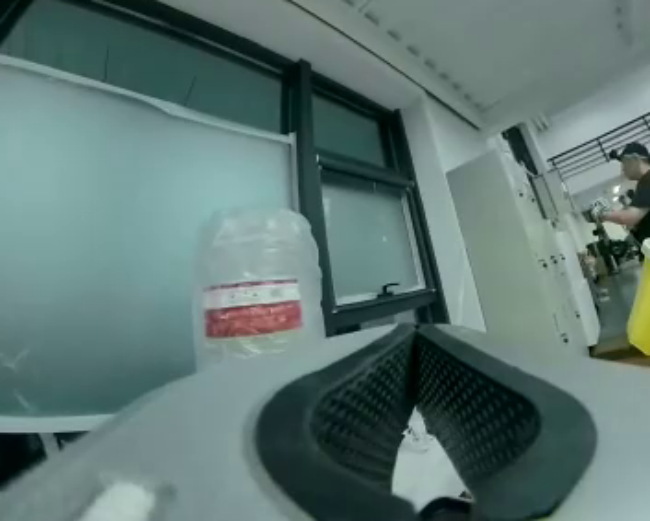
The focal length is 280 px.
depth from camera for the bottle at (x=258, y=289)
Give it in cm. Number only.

55.9

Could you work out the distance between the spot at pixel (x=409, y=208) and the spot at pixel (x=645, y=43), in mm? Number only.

3061

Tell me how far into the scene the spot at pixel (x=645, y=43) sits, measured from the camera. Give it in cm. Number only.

93.9

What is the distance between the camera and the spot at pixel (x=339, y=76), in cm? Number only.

166.6

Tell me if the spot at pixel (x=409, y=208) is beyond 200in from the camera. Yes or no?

No

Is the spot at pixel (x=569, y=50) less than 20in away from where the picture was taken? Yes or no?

No

